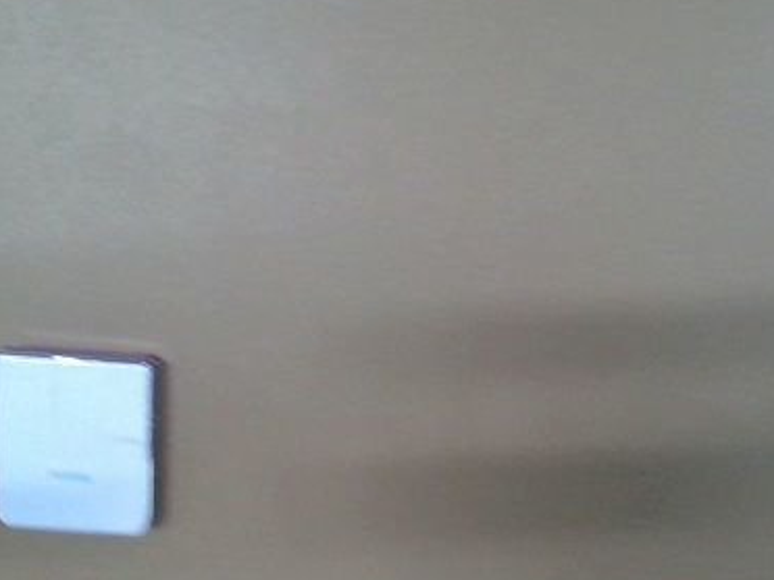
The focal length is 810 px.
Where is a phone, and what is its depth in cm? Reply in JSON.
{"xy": [71, 439], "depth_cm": 37.5}
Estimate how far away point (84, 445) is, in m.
0.38
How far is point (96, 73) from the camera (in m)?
0.36
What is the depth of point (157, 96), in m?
0.36
